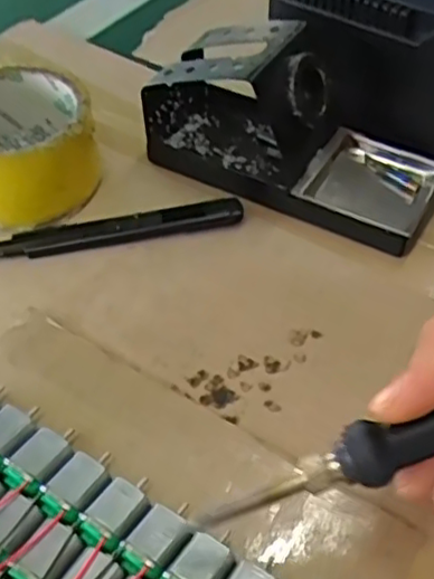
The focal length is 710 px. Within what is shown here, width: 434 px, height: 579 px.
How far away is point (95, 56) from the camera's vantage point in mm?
499

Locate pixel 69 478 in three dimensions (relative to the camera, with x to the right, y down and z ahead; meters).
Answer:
(-0.057, 0.073, 0.270)

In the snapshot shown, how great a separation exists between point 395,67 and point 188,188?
0.131 m

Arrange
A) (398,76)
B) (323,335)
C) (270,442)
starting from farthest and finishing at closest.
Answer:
(398,76) → (323,335) → (270,442)

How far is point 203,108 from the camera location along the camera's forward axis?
0.459 meters

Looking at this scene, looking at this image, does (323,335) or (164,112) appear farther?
(164,112)

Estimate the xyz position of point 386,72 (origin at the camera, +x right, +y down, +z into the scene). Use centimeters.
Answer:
(9.2, -11.8, 39.3)

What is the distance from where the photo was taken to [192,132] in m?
0.442

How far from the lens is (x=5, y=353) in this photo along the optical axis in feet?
1.077

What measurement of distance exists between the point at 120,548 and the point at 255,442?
0.246 feet

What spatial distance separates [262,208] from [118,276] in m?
0.091

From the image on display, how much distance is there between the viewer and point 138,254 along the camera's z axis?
37.1 cm

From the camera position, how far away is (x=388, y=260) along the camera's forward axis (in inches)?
14.81

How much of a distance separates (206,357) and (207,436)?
4.2 centimetres

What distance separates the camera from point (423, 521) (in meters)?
0.275

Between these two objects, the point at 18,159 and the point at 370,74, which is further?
the point at 370,74

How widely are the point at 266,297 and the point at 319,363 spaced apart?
45 millimetres

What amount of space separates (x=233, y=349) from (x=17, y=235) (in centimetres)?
13.3

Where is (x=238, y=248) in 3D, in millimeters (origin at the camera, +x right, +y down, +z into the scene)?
(11, -21, 373)

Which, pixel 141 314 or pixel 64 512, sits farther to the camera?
pixel 141 314

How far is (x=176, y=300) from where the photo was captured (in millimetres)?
354

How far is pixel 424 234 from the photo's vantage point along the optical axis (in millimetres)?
387

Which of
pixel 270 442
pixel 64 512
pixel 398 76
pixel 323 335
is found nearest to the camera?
pixel 64 512
